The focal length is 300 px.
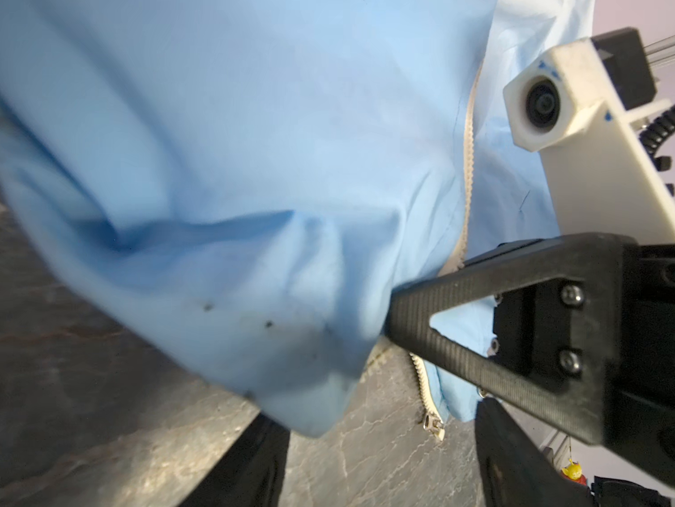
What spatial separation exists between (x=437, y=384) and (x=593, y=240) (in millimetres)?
161

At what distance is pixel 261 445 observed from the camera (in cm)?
7.7

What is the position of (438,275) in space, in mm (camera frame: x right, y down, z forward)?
(41, 8, 116)

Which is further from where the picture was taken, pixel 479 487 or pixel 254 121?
pixel 479 487

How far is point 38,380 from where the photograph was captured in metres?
0.096

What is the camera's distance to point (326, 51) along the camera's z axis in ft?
0.251

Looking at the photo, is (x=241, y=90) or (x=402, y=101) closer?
(x=241, y=90)

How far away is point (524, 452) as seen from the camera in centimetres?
6.6

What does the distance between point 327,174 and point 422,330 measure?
5.9cm

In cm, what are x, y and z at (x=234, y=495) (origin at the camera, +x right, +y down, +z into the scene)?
(-2.0, 4.6, 6.6)

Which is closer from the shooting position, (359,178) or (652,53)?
(359,178)

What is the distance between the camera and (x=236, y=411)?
0.131 meters

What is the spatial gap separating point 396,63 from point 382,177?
34mm

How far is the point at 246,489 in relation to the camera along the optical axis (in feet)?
0.231

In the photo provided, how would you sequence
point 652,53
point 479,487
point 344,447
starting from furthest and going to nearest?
point 652,53
point 479,487
point 344,447

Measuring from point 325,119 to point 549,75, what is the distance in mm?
98

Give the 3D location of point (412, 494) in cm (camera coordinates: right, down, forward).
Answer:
(5.4, 15.5, 20.7)

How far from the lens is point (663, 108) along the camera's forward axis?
104 millimetres

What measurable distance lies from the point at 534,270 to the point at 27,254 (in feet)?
0.502

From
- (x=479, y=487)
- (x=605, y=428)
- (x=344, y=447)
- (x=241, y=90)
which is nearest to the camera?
(x=241, y=90)

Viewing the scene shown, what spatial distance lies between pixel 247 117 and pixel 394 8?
0.182 ft

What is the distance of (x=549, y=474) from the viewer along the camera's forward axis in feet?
0.197

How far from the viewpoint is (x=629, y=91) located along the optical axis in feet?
0.338
